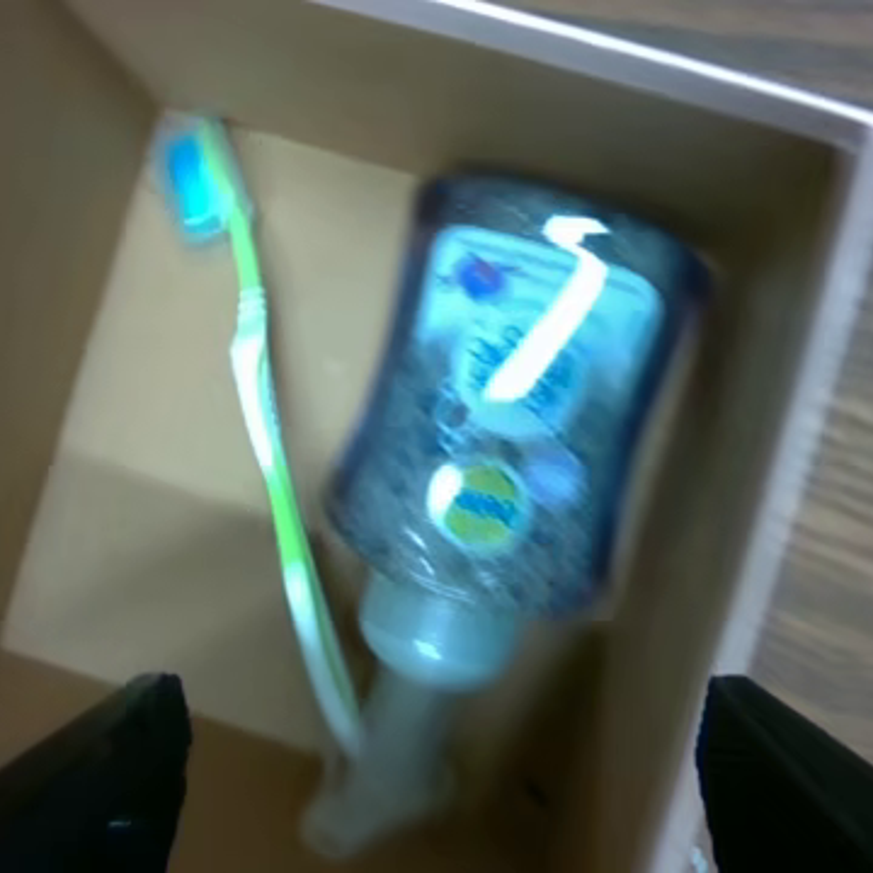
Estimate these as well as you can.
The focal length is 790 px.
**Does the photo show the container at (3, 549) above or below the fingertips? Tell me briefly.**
The container at (3, 549) appears above the fingertips in the photo.

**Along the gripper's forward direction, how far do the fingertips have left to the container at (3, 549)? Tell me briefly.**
About 13.2 centimetres, forward only.

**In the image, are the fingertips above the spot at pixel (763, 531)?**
No.

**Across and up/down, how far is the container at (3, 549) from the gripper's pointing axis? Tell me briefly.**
You'd move 13.2 centimetres to the left and 6.1 centimetres down.

